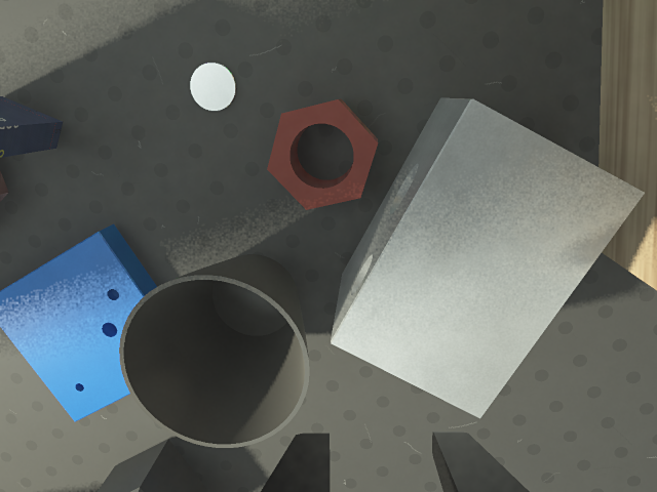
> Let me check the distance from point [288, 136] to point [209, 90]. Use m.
0.044m
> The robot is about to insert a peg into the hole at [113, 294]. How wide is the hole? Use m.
0.006m
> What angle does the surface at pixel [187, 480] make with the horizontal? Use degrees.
90°
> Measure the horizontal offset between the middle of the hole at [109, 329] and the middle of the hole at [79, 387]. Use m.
0.036m
